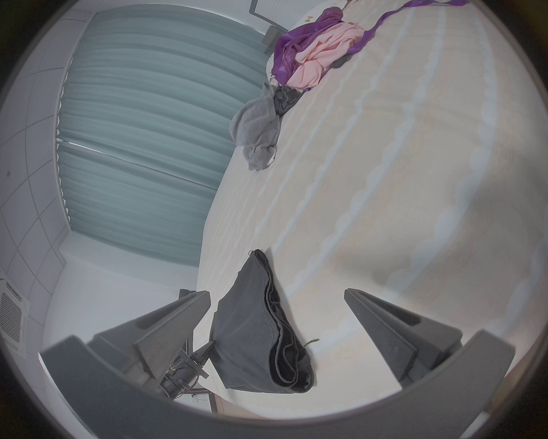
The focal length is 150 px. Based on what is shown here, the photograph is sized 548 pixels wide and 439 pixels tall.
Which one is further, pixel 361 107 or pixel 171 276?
pixel 171 276

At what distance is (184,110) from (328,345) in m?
1.735

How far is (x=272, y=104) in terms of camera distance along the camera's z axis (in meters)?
0.368

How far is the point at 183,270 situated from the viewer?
2.256m

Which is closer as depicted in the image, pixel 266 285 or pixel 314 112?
pixel 266 285

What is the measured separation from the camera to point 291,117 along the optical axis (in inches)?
13.12

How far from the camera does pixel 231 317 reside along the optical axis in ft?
0.855

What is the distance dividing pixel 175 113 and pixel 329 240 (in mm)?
1684

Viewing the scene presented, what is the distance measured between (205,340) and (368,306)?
0.693m

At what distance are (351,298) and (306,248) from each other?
0.103 meters

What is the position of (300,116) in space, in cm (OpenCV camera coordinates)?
(6.1, -23.3, 29.0)

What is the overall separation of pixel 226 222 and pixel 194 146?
3.930ft

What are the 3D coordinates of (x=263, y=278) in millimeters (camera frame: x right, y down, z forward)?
(-15, 87, 213)

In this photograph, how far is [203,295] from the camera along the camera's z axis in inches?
3.33

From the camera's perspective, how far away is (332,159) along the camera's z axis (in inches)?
7.02

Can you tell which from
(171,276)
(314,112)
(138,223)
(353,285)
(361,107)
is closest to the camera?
(353,285)

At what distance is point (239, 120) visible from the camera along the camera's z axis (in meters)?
0.380

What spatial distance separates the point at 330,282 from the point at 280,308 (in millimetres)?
85

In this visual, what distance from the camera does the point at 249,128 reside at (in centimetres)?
34.9

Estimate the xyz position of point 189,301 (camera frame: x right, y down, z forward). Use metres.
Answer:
(-0.048, 0.046, 0.071)

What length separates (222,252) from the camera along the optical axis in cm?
52.6

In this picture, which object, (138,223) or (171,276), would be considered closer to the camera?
(138,223)

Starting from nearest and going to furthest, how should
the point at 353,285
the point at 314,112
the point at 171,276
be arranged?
the point at 353,285 < the point at 314,112 < the point at 171,276
